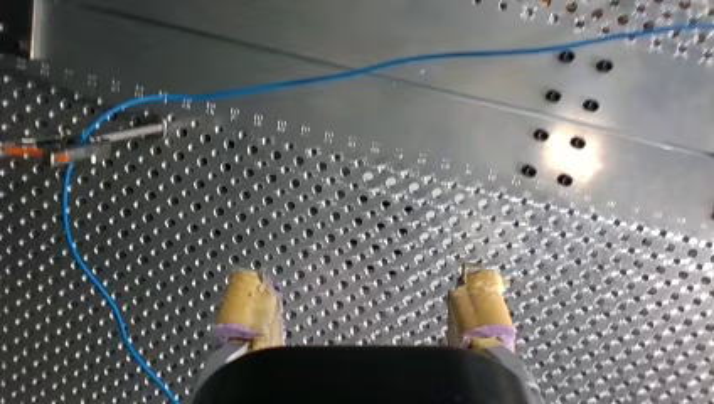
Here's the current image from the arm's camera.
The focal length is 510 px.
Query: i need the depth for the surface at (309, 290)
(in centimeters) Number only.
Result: 46
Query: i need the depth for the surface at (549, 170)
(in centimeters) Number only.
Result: 42
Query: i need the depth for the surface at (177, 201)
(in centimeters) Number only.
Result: 44
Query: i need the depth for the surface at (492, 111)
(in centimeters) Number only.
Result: 41
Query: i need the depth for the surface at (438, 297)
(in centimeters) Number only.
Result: 45
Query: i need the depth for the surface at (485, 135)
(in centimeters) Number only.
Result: 41
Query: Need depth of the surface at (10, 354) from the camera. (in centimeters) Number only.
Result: 49
